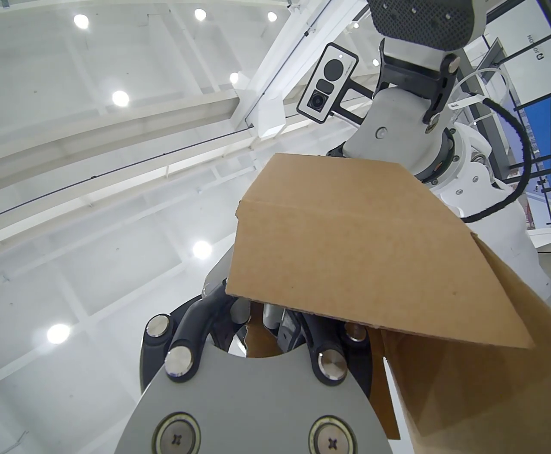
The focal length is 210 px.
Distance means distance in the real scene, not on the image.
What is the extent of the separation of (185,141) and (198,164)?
432 millimetres

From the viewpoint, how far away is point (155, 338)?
69mm

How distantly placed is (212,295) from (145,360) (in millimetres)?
30

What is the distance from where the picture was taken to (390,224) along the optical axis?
7.0cm

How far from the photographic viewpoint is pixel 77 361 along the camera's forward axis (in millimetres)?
2774

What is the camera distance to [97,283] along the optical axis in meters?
3.029

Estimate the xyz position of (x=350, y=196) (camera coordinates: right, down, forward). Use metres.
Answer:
(0.035, -0.008, 0.085)

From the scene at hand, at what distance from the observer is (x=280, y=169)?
11.1 centimetres

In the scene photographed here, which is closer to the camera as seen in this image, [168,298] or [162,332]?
[162,332]

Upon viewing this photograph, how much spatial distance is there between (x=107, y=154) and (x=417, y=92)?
3.890m

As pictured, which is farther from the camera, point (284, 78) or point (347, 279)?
point (284, 78)

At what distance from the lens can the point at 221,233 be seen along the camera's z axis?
357.8cm

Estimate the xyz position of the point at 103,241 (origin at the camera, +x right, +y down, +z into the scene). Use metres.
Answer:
(-2.496, 0.386, 3.137)

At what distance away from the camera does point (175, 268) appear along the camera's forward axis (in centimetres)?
331.1

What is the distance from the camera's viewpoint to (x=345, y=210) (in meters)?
0.076

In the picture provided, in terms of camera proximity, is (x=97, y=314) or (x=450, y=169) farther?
(x=97, y=314)

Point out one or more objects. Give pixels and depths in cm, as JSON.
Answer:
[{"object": "carton", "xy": [343, 241], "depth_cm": 6.8}]

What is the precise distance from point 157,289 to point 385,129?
372.3 centimetres
